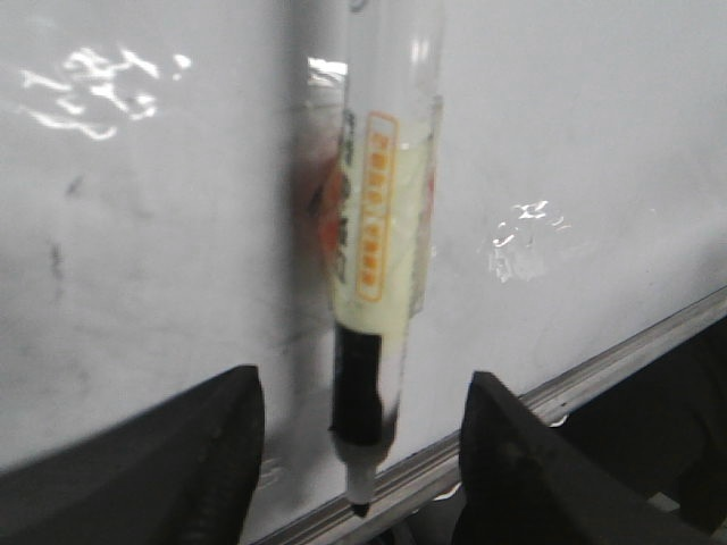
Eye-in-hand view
Need to know the nearer one: the spot at (203, 137) or the spot at (409, 491).
Answer: spot at (203, 137)
Compared with the spot at (450, 385), is the spot at (348, 165) closer to the camera? Return a boolean.
Answer: true
Work out how far the spot at (402, 460) is from the camera's viewpoint. [inches] Number only.
Answer: 7
What's the camera depth reading for the spot at (224, 36)? [inches] Number only.
Answer: 3
